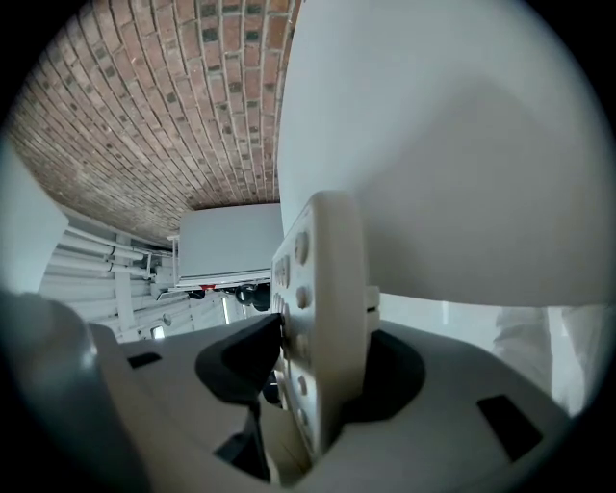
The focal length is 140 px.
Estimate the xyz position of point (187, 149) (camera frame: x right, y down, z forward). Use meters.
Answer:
(-0.551, -0.436, 0.480)

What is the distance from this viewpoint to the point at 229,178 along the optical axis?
76.9 cm

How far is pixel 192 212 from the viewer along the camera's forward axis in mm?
899

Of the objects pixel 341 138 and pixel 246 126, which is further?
pixel 246 126

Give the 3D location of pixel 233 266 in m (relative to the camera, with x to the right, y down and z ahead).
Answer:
(-0.491, 0.142, 0.897)

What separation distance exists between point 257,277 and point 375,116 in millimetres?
967

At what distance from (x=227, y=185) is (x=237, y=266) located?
531 mm

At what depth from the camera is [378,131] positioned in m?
0.07

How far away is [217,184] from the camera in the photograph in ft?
2.58

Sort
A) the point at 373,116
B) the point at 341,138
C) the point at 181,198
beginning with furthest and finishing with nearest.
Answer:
the point at 181,198
the point at 341,138
the point at 373,116

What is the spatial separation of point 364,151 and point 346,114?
0.05 meters

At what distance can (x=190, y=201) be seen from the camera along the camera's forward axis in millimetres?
880

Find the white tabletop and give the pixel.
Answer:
(452, 144)

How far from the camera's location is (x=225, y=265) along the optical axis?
88.7 centimetres

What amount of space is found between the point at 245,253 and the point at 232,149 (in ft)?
2.06

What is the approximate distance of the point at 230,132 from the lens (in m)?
0.47

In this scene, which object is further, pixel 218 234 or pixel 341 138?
pixel 218 234

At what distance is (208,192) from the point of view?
2.759ft
